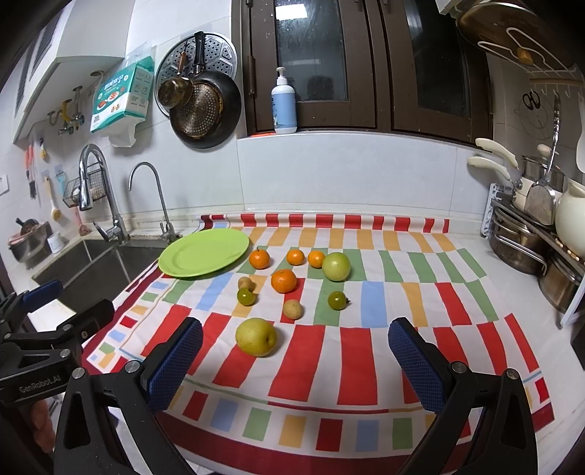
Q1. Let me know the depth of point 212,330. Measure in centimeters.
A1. 30.0 centimeters

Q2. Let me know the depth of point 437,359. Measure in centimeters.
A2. 6.6 centimeters

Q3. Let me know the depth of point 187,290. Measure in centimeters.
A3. 38.1 centimeters

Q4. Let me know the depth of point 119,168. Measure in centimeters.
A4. 62.3 centimeters

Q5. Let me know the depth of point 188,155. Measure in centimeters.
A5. 57.1 centimeters

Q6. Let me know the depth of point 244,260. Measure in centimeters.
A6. 46.8 centimeters

